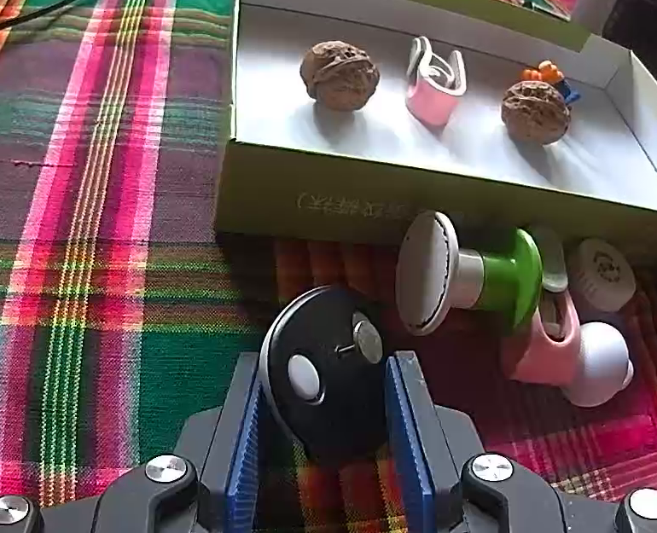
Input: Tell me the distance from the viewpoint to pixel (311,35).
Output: Roughly 22.8 cm.
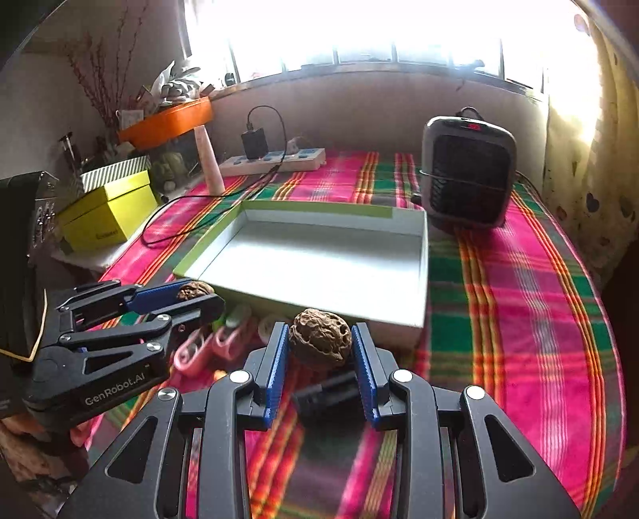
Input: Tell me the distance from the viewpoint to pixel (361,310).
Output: Roughly 20.6 cm.
